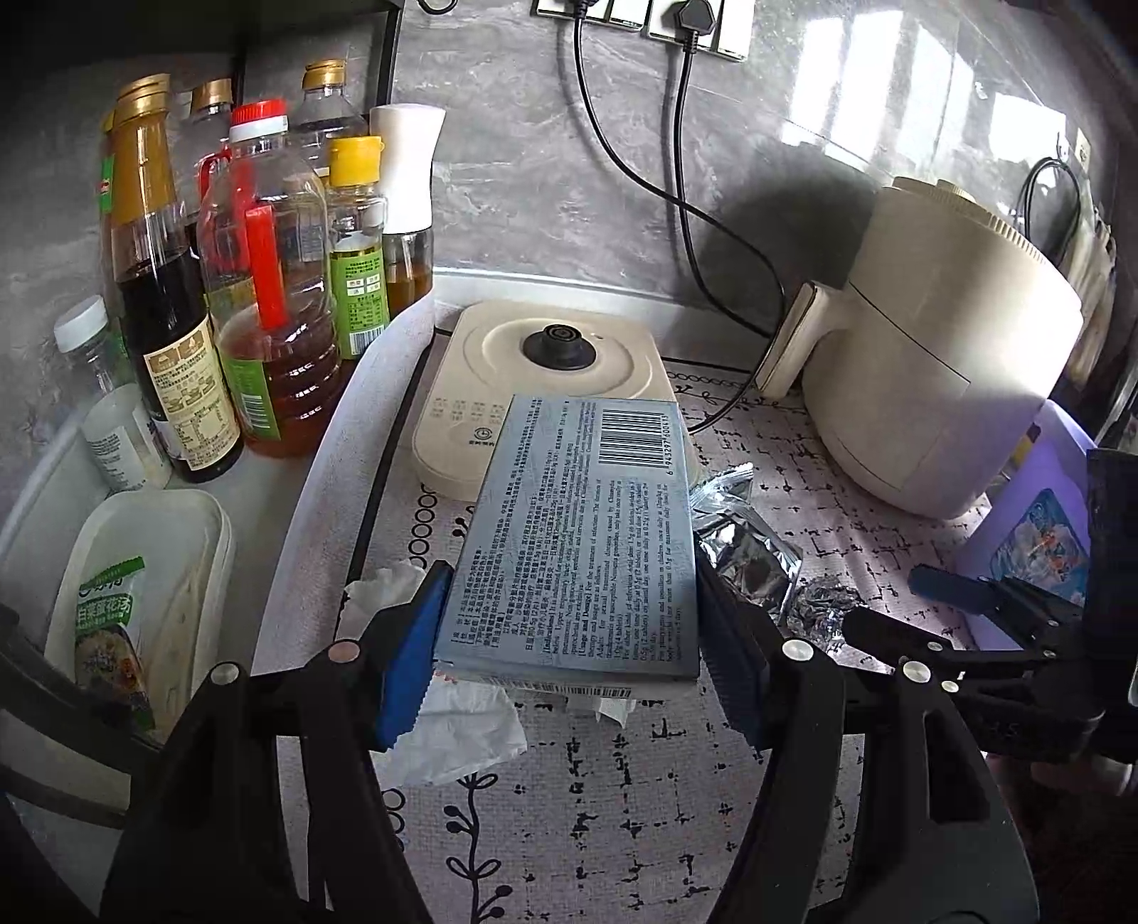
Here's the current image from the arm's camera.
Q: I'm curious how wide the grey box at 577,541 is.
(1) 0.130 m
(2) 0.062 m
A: (2)
